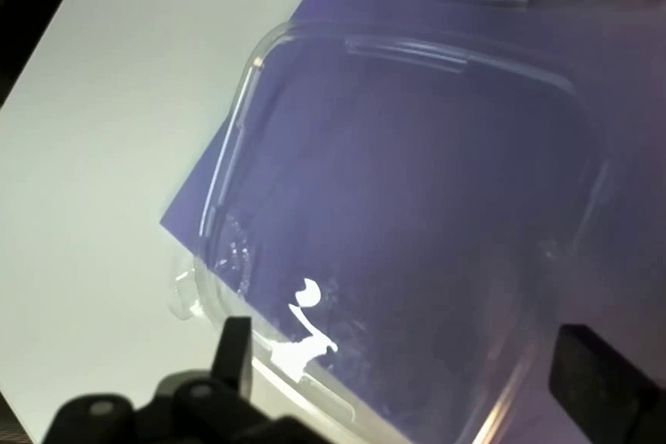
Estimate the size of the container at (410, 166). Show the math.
Actual size ≈ 18.0 cm
Edges: (335, 420), (448, 35)
Size in the image = √((448 − 335)² + (420 − 35)²) = 401 px
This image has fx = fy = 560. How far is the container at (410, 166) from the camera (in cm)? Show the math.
Distance = focal length × actual size / size in the image = 560 × 18.0 / 401 = 25.1 cm
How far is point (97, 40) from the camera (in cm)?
48.2
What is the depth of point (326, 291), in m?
0.25
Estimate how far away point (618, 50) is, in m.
0.21
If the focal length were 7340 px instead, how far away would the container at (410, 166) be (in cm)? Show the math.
Distance = focal length × actual size / size in the image = 7340 × 18.0 / 401 = 329.5 cm
